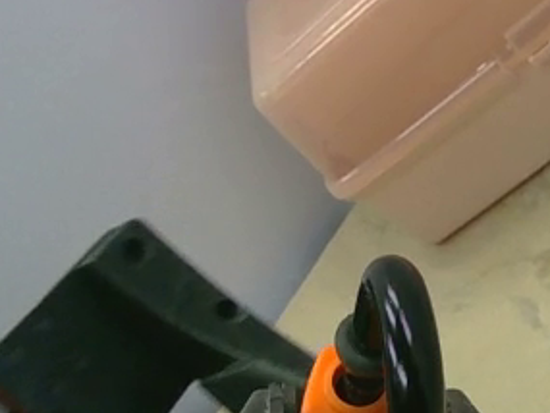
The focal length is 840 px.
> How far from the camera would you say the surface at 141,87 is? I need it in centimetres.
Close to 76.8 cm.
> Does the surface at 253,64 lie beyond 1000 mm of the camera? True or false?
False
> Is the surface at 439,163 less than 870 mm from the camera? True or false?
True
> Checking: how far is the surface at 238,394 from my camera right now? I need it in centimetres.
Somewhere near 23.7 cm.
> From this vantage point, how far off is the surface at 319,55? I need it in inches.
About 23.1 in.
